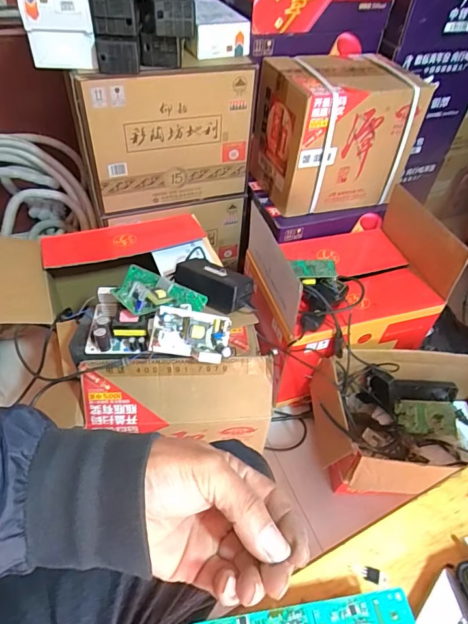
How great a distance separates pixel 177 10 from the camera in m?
0.765

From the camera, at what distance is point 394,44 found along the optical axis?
38.96 inches

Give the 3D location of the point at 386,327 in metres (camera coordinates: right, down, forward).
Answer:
(0.337, 0.035, 0.931)

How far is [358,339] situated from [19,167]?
1.023 metres

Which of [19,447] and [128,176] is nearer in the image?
[19,447]

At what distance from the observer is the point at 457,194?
1552 mm

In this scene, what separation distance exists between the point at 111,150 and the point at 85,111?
9.4 centimetres

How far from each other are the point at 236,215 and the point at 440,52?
0.640m

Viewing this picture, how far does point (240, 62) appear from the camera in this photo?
0.893 metres

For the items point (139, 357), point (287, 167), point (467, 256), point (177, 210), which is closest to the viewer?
point (139, 357)

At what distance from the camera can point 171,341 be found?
0.650m

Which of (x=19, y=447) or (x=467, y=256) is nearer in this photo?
(x=19, y=447)

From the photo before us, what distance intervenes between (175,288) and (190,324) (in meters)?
0.153

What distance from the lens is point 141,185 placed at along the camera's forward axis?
0.999 metres

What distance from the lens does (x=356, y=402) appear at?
40.11 inches

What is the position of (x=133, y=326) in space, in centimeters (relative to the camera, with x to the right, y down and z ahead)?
(-15.7, 2.2, 66.2)

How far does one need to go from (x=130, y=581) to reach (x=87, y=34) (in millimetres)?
861

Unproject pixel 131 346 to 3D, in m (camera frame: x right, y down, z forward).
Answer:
(-0.165, 0.056, 0.676)

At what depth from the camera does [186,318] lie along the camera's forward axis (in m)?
0.635

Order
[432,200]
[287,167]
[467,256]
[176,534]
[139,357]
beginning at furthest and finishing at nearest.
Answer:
[432,200], [287,167], [467,256], [139,357], [176,534]

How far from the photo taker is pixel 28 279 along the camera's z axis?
837mm

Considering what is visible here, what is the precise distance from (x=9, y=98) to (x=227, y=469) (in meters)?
1.222

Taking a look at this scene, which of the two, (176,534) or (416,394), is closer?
(176,534)
